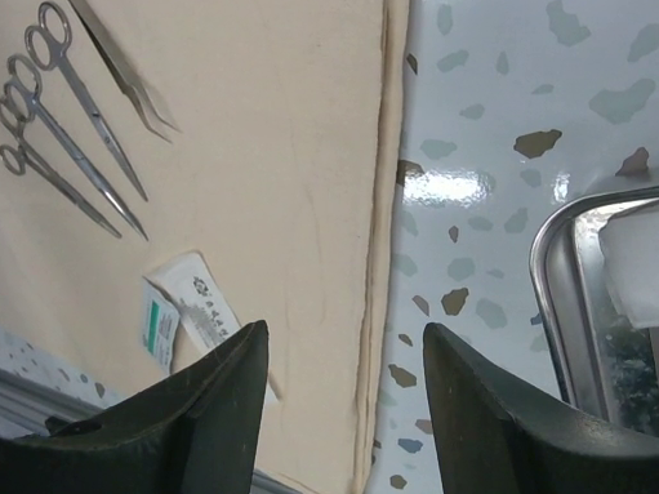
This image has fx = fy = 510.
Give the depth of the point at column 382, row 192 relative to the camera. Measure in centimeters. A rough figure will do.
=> 26 cm
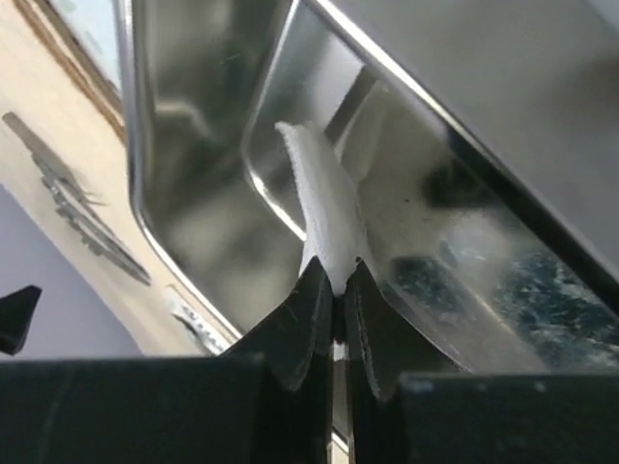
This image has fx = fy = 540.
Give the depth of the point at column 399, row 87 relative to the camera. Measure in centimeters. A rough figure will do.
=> 6 cm
